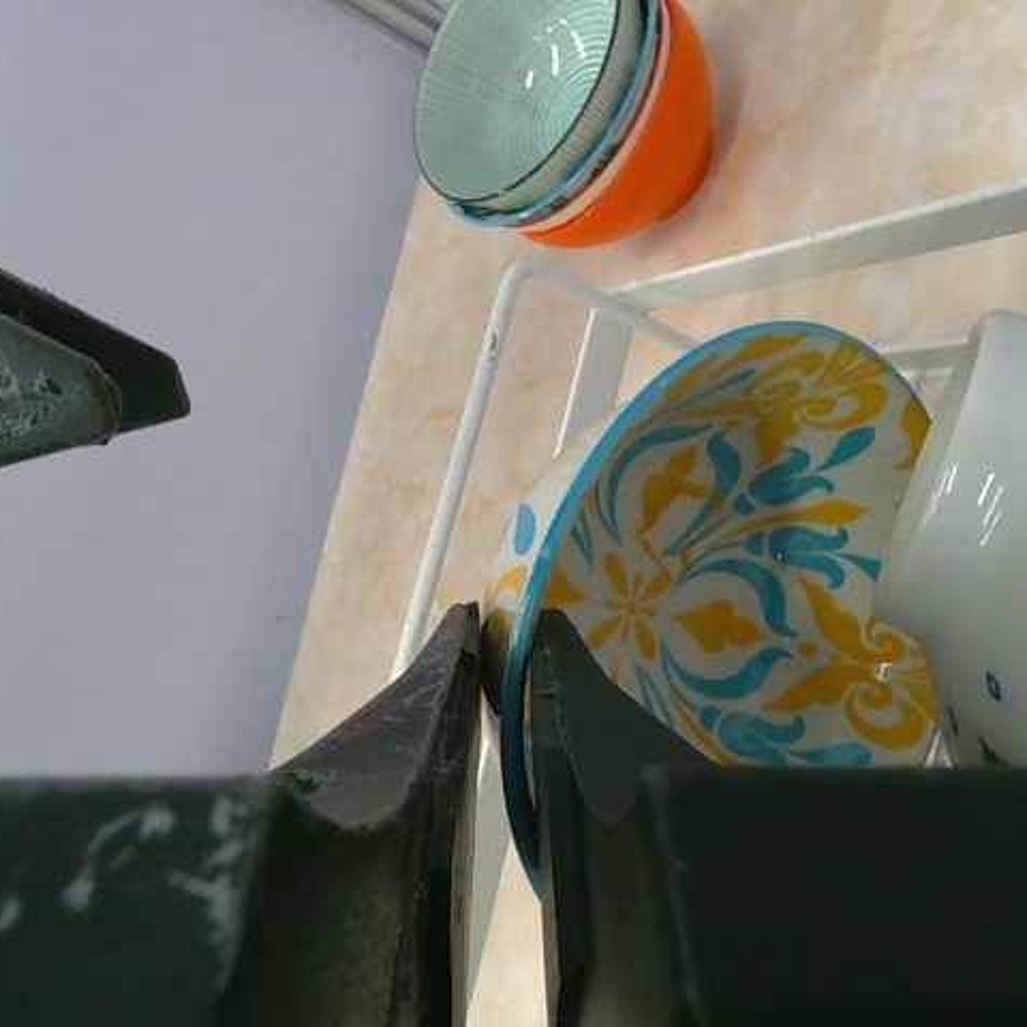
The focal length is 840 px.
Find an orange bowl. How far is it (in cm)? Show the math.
Position in the image: (664, 172)
Edges: (589, 244), (705, 50)
Apparent size = √((705 - 589)² + (244 - 50)²) = 226 px
True size ≈ 8.7 cm
Distance from the camera = focal length × true size / apparent size = 840 × 8.7 / 226 = 32.3 cm
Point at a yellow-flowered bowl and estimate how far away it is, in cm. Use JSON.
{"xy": [707, 535], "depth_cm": 19.8}
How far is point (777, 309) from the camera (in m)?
0.32
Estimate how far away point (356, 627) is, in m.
0.57
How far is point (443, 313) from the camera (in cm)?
56.7
